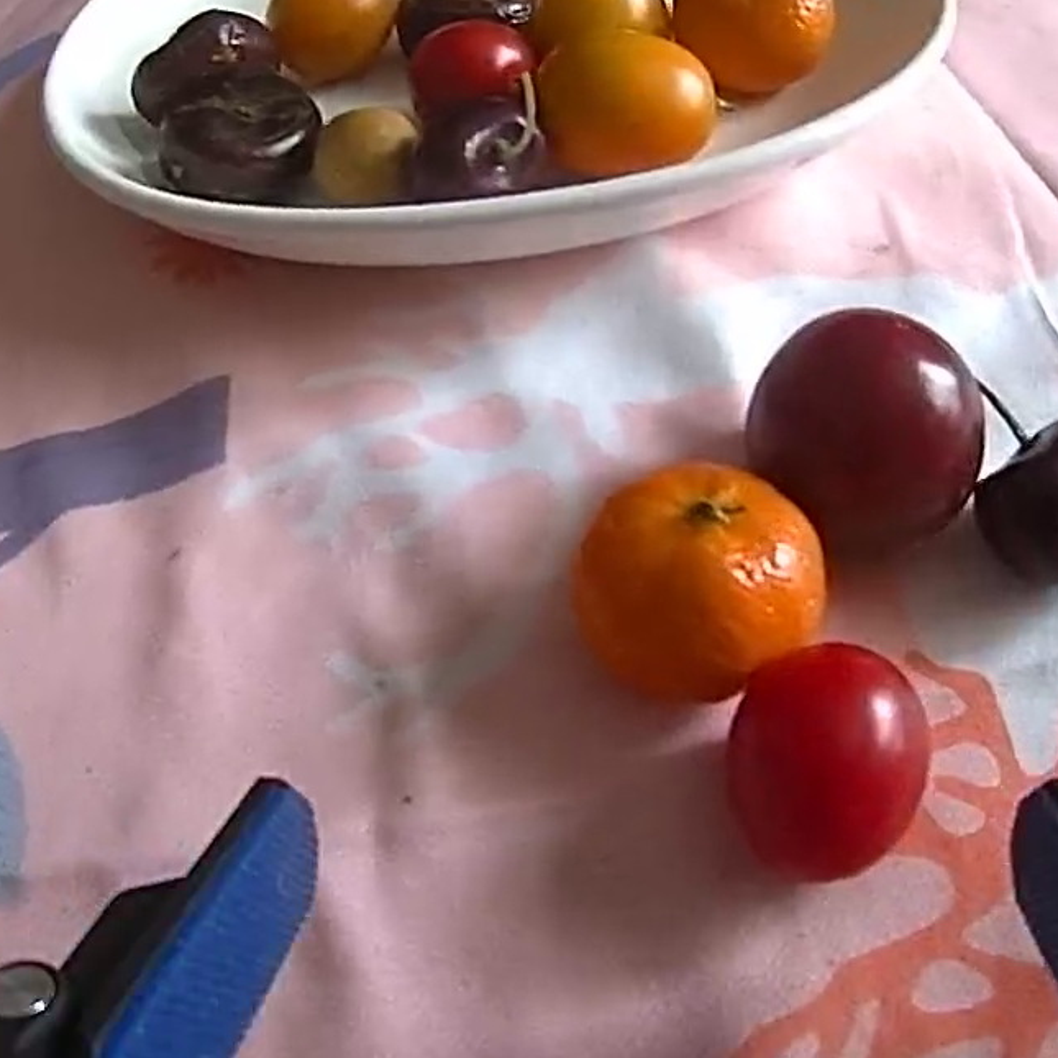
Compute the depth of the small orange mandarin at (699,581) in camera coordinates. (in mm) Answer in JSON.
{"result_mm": 139}

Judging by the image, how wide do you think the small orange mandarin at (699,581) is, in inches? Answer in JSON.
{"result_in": 1.5}

